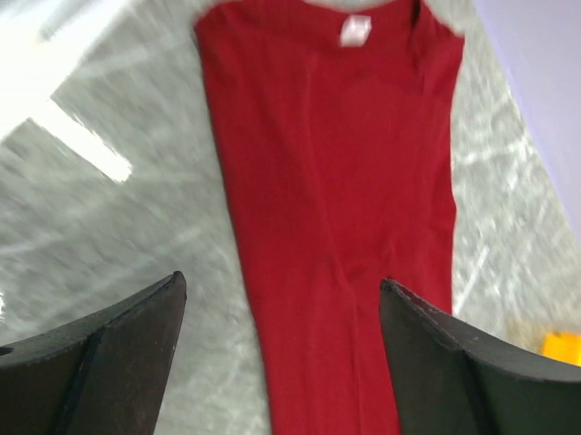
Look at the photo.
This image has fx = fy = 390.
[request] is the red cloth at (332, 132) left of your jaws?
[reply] No.
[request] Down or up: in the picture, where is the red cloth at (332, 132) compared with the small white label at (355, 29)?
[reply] Down.
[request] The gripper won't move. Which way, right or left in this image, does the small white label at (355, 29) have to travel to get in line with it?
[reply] Left.
